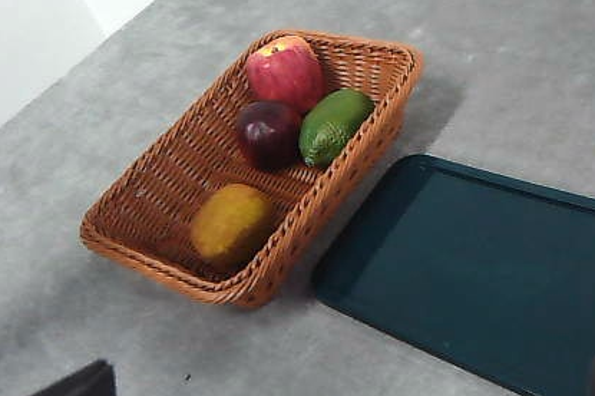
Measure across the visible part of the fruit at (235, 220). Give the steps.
Physical span ≈ 6.9 cm
Edge pixels: (204, 261), (258, 191)
Span in pixels = √((258 - 204)² + (261 - 191)²) = 88 px
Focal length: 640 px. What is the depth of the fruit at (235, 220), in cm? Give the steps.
Distance = focal length · physical span / span in pixels = 640 · 6.9 / 88 = 50.2 cm
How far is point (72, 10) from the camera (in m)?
1.477
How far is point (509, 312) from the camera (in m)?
0.442
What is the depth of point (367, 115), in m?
0.547
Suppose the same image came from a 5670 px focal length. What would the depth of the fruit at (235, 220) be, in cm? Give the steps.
Distance = focal length · physical span / span in pixels = 5670 · 6.9 / 88 = 444.6 cm
